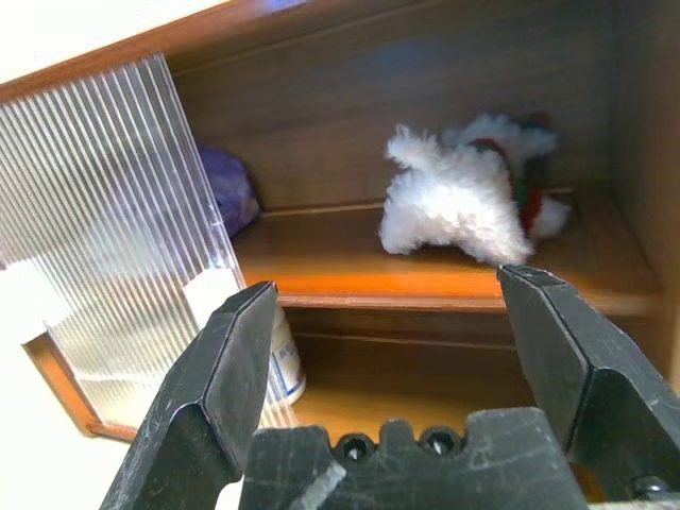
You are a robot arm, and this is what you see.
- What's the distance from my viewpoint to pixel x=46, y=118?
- about 27.4 centimetres
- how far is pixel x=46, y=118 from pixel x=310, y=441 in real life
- about 30.7 centimetres
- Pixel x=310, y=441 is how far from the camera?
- about 6.4 centimetres
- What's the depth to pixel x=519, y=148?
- about 36.2 centimetres
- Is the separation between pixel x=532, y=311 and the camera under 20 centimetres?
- yes
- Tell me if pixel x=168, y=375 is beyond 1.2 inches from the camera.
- yes
